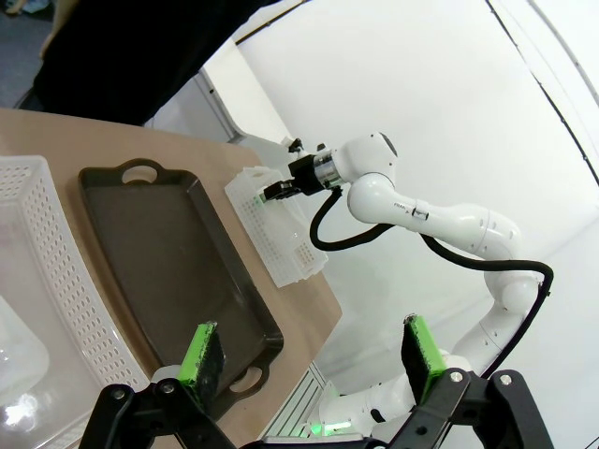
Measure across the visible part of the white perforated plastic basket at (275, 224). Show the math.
True size ~ 27.5 cm
Edge pixels: (245, 168), (305, 278)
Size in the image = sqrt((305 - 245)**2 + (278 - 168)**2) = 125 px
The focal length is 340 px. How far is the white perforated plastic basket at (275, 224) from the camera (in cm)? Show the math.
Depth = focal length * true size / size in the image = 340 * 27.5 / 125 = 74.8 cm
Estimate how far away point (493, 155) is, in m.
1.35
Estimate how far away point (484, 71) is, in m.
1.29
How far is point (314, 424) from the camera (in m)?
0.83
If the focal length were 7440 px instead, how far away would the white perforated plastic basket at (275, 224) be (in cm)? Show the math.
Depth = focal length * true size / size in the image = 7440 * 27.5 / 125 = 1636.8 cm
